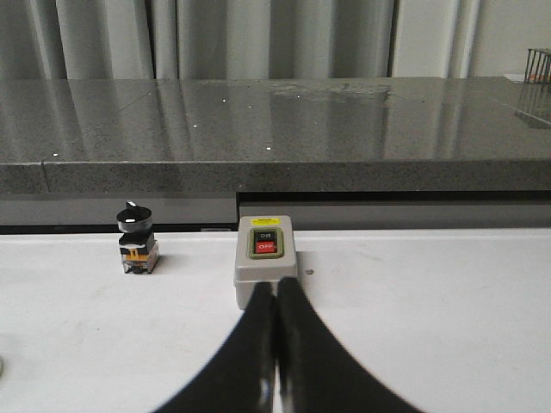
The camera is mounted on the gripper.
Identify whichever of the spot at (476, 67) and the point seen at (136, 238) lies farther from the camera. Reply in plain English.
Of the spot at (476, 67) and the point seen at (136, 238), the more distant from the viewpoint is the spot at (476, 67).

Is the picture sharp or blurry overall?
Mostly sharp

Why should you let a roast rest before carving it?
Resting helps the meat keep more of its juices when it's cut.

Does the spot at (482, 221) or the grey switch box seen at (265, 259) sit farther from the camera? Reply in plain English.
In this photo, of the spot at (482, 221) and the grey switch box seen at (265, 259), the more distant one is the spot at (482, 221).

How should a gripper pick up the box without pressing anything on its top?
Grip it by its sides

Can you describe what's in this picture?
A grey box with a yellow and red panel on top and a smaller black, white and orange object sit on a white surface, with a dark polished slab behind them and a dark pointed gripper part in front.

